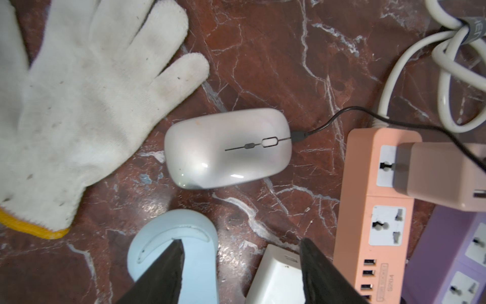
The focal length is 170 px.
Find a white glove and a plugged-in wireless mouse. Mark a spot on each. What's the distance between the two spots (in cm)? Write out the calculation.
White glove: pixel (79, 105), depth ≈ 13.4 cm
Plugged-in wireless mouse: pixel (226, 148), depth ≈ 13.6 cm
Offset in the image plane ≈ 12.0 cm
Depth offset = 13.6 − 13.4 = 0.2 cm
Total distance = √(offset in the image plane² + depth offset²) = √(12.0² + 0.2²) = 12.0 cm
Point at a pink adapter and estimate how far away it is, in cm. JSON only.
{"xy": [442, 174], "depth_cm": 11.5}
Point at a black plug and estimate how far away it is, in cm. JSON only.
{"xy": [298, 137], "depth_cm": 16.2}
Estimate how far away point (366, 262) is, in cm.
15.4
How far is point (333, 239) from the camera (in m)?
0.18
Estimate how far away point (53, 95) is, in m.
0.13
